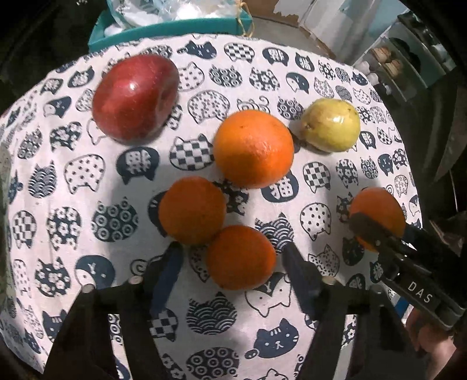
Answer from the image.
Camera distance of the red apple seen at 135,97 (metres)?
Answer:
0.086 metres
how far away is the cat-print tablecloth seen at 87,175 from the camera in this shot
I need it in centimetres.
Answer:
11.4 centimetres
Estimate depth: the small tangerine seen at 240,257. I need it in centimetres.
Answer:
9.9 centimetres
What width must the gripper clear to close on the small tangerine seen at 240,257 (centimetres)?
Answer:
4.6 centimetres
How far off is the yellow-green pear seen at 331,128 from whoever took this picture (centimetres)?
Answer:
13.6 centimetres
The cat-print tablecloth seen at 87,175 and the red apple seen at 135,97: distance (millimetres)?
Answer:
81 millimetres
